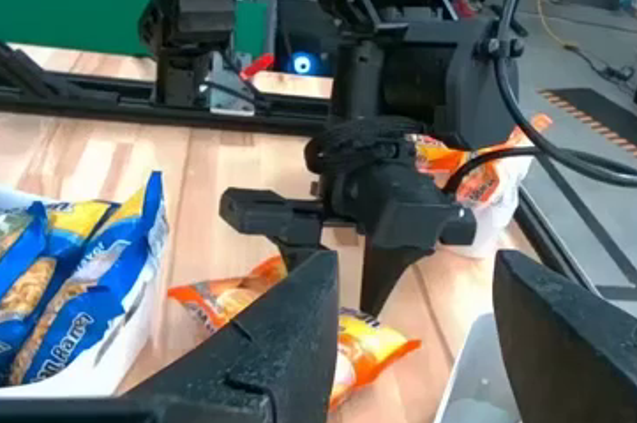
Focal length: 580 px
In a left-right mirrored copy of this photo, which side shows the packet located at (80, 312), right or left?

right

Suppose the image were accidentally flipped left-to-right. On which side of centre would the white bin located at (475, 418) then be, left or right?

left

